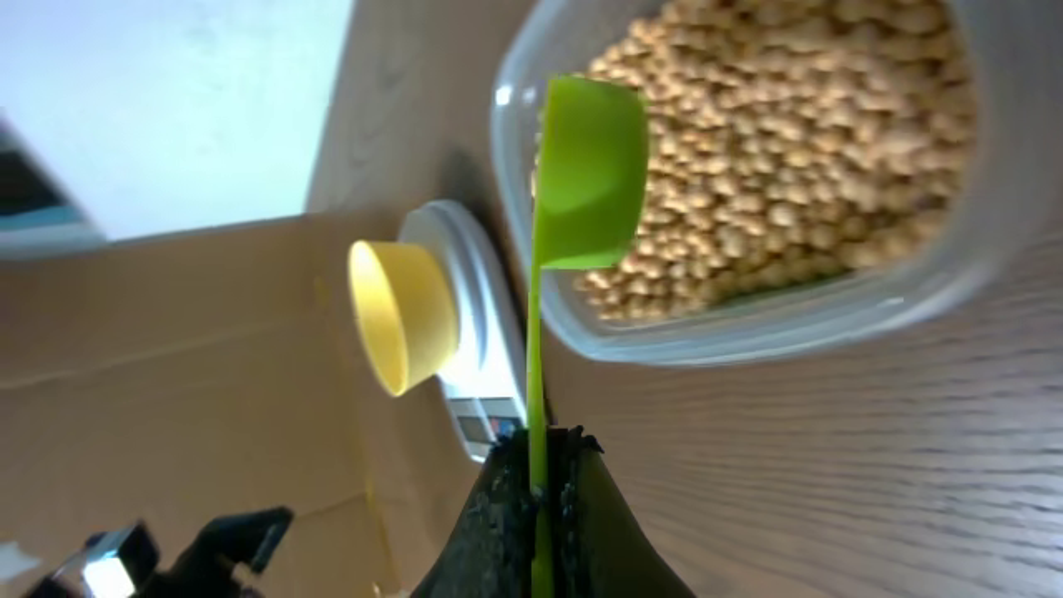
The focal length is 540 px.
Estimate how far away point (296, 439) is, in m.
1.083
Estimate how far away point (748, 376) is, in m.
0.223
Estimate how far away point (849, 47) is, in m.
0.126
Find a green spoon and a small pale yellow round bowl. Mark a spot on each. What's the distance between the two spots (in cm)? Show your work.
Green spoon: pixel (607, 180), depth ~ 11.8 cm
Small pale yellow round bowl: pixel (401, 289), depth ~ 35.9 cm
Gap across the image ~ 10.3 cm
Depth gap = 35.9 - 11.8 = 24.1 cm
Distance = sqrt(gap across the image**2 + depth gap**2) = sqrt(10.3**2 + 24.1**2) = 26.2 cm
